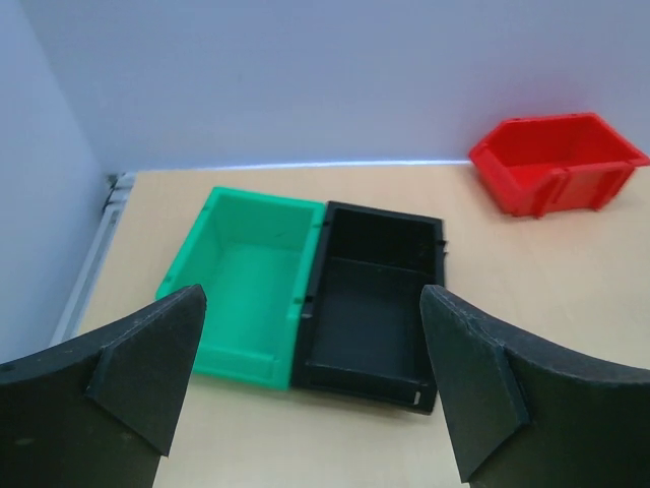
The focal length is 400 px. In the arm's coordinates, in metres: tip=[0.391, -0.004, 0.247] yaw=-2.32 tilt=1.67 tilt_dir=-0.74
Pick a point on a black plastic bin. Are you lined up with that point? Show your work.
Black plastic bin: at (360, 341)
Going straight down, the gripper lands at: (315, 476)
Gap right in the image: about 0.042 m
Gap up in the image: about 0.117 m
Image right, in the arm's axes = (cos(yaw), sin(yaw)) = (cos(-2.32), sin(-2.32)) = (-0.681, -0.732)
Image up, in the arm's axes = (-sin(yaw), cos(yaw)) = (0.732, -0.681)
Move = gap right * image right + gap up * image up = 0.042 * (-0.681, -0.732) + 0.117 * (0.732, -0.681) = (0.057, -0.110) m
New position = tip + move = (0.391, -0.004) + (0.057, -0.110) = (0.448, -0.114) m
Distance to move = sqrt(0.057^2 + (-0.110)^2) = 0.124 m
Lined up (within 0.02 m)? 0.124 >= 0.02, so no
